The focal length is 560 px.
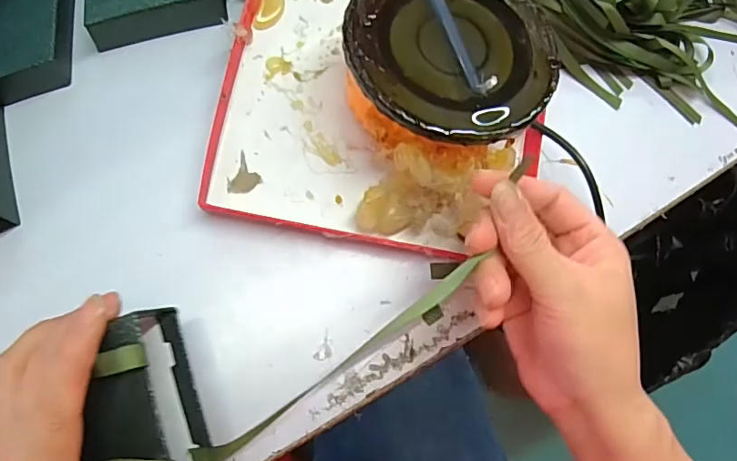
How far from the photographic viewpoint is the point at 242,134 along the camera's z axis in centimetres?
33.3

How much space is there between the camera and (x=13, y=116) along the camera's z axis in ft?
1.068

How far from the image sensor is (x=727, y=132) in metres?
0.408

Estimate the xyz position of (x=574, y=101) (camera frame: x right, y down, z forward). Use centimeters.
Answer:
(14.6, -9.8, 37.9)

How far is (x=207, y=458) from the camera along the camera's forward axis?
24.9 cm

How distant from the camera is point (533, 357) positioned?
27.1 cm

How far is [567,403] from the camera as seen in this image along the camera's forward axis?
25.1 centimetres

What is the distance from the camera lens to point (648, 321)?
939mm

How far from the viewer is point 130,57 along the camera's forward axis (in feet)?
1.113

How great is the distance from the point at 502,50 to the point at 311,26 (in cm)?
12.7

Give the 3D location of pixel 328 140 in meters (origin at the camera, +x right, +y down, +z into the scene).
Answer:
(-0.025, -0.056, 0.341)

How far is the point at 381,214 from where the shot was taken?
0.322 m

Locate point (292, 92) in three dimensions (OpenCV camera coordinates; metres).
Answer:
(-0.048, -0.087, 0.343)
